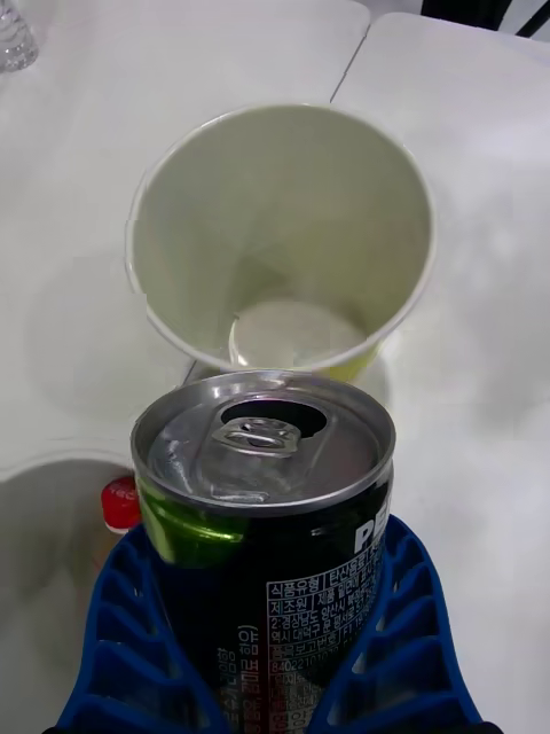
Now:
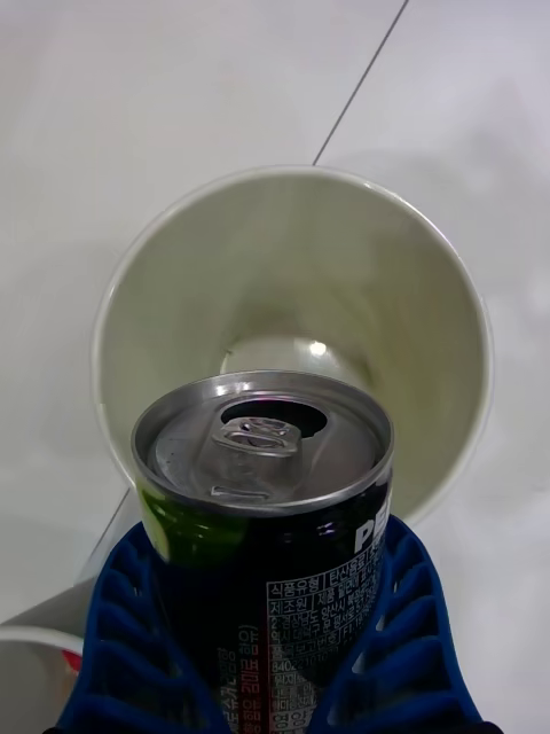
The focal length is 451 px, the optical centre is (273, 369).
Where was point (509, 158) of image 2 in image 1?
[455, 136]
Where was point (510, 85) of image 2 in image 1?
[447, 83]
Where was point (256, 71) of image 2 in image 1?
[239, 98]
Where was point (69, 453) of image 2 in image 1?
[98, 416]
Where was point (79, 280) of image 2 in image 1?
[102, 271]
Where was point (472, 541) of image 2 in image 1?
[472, 453]
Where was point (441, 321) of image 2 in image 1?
[396, 207]
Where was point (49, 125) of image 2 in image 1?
[73, 157]
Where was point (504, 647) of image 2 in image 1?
[518, 548]
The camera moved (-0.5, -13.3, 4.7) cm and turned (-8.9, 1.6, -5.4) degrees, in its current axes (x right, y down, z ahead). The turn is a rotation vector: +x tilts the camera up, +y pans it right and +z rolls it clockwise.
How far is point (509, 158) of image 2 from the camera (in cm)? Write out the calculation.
Match in image 1: (455, 136)
Lens distortion: small
Corrected for the turn = (455, 136) rotated by (8.9, -1.6, 5.4) degrees = (484, 63)
Parallax in y = 63 - 158 = -95 px
Pixels from centre = 63 - 369 = -306 px
Depth = (focal length * move down - pixels from centre * move ahead) / parallax = (451 * (-13.3) - (-306) * 4.7) / (-95) = (-5998.3 - (-1438.2)) / (-95) = -4560.1 / (-95) = 48.0 cm
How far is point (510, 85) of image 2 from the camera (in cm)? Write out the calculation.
Match in image 1: (447, 83)
Lens distortion: small
Corrected for the turn = (447, 83) rotated by (8.9, -1.6, 5.4) degrees = (485, -2)
Parallax in y = -2 - 85 = -87 px
Pixels from centre = -2 - 369 = -371 px
Depth = (focal length * move down - pixels from centre * move ahead) / parallax = (451 * (-13.3) - (-371) * 4.7) / (-87) = (-5998.3 - (-1743.7)) / (-87) = -4254.6 / (-87) = 48.9 cm
